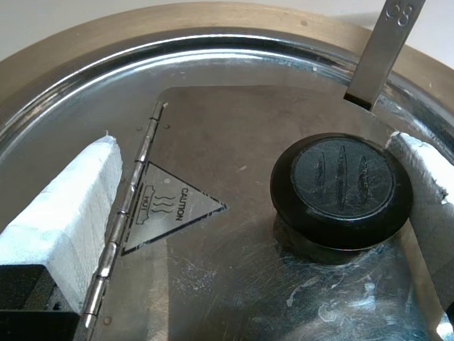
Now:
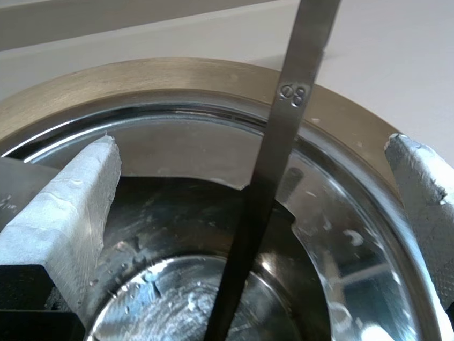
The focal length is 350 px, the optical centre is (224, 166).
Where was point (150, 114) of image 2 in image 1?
[235, 47]
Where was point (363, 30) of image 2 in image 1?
[426, 3]
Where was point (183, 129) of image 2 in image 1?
[267, 63]
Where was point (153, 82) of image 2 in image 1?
[236, 21]
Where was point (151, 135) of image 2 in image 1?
[238, 65]
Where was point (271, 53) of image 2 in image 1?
[342, 12]
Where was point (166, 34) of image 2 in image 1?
out of view
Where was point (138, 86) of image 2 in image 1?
[223, 23]
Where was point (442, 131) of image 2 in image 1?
out of view
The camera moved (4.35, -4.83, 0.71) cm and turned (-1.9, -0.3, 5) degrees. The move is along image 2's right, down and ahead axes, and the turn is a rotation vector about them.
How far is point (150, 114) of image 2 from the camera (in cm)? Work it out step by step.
In image 1: (235, 47)
Lens distortion: small
With the camera's turn undone = (235, 47) rotated by (1.9, 0.3, -5) degrees = (226, 33)
Shift in y = 33 - 114 = -81 px
Pixels from centre = 33 - 166 = -133 px
Depth = (focal length * move down - pixels from centre * move ahead) / shift = (350 * (-4.83) - (-133) * 0.71) / (-81) = (-1690.5 - (-94.43)) / (-81) = -1596.07 / (-81) = 19.7 cm
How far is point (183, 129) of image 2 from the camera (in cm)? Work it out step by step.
In image 1: (267, 63)
Lens distortion: small
With the camera's turn undone = (267, 63) rotated by (1.9, 0.3, -5) degrees = (260, 47)
Shift in y = 47 - 129 = -82 px
Pixels from centre = 47 - 166 = -119 px
Depth = (focal length * move down - pixels from centre * move ahead) / shift = (350 * (-4.83) - (-119) * 0.71) / (-82) = (-1690.5 - (-84.49)) / (-82) = -1606.01 / (-82) = 19.6 cm
